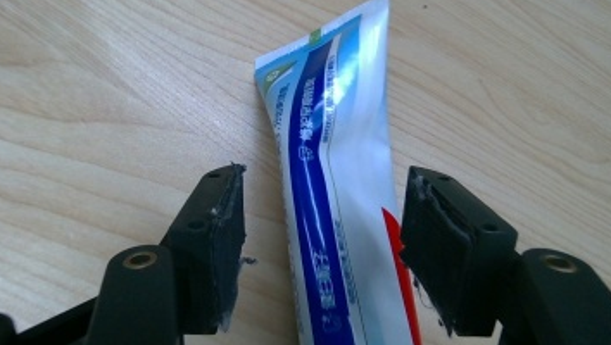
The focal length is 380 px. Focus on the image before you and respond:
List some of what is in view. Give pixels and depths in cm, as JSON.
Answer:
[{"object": "toothpaste tube", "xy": [333, 209], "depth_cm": 11.0}]

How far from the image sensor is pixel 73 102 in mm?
136

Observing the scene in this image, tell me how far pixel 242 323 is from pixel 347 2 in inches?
5.84

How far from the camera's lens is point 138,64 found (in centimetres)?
14.6

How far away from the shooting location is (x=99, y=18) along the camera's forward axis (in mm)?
148

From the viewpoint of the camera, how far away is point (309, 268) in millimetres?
103

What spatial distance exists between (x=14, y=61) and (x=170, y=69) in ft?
0.18

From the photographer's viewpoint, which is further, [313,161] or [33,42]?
[33,42]

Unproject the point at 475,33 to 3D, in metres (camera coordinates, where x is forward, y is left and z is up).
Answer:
(0.193, -0.086, 0.070)

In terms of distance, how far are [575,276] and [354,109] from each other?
0.242ft

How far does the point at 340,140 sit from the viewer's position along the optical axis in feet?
0.38

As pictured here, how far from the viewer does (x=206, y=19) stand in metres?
0.16

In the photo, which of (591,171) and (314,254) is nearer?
(314,254)

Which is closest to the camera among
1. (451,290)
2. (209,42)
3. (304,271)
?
(451,290)

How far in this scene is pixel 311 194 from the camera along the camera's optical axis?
110mm

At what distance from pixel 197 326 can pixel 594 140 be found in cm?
20.7

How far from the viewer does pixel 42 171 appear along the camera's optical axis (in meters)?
0.13

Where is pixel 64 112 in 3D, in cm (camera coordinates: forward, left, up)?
(13.4, 8.8, 2.2)
